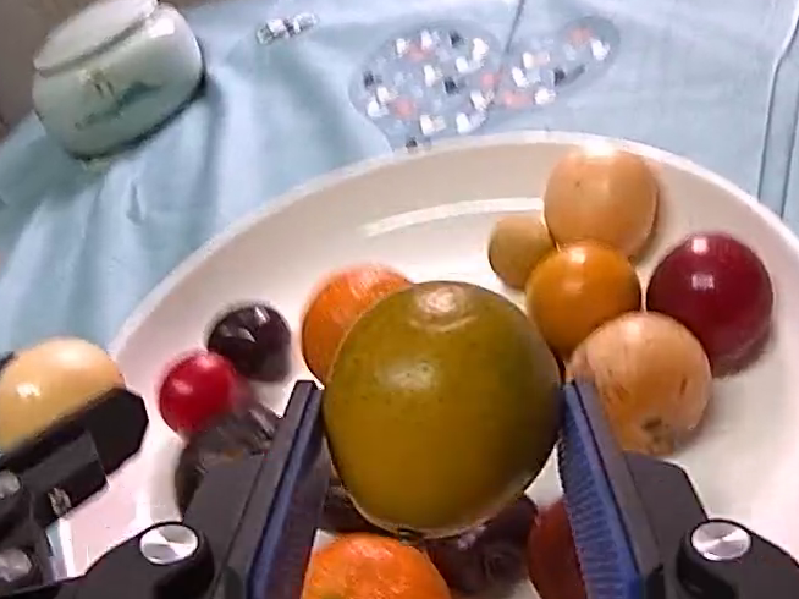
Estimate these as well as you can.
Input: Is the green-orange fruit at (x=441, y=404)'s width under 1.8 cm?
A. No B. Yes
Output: A
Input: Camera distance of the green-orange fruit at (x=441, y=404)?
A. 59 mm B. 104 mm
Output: B
